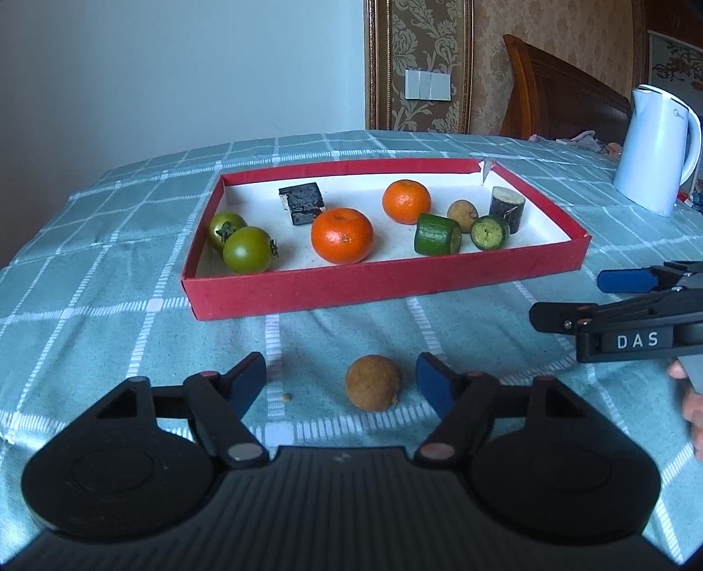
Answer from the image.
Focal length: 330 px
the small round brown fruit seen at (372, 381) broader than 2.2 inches No.
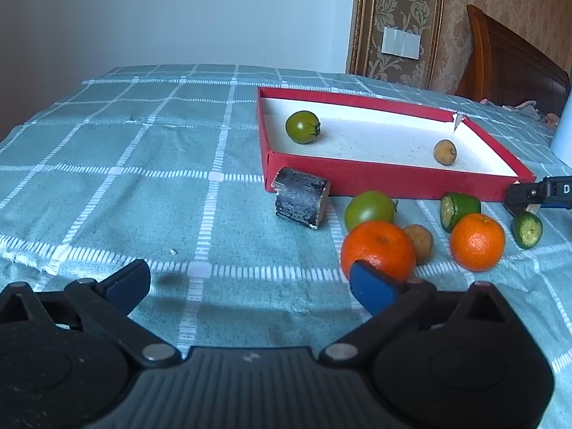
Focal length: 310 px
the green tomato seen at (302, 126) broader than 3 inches No.
